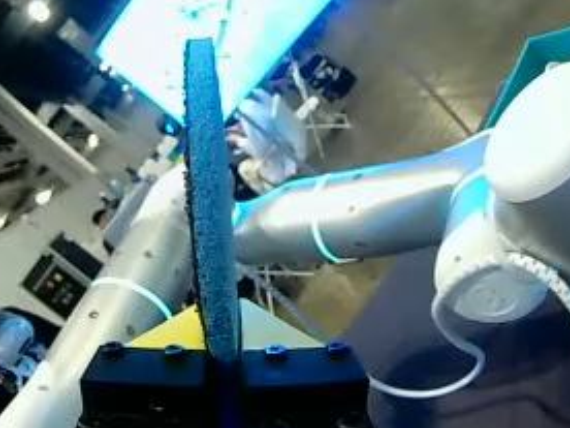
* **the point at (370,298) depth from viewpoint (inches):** 39
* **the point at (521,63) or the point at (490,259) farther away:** point at (521,63)
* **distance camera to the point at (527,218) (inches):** 8
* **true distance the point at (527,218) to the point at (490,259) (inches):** 2
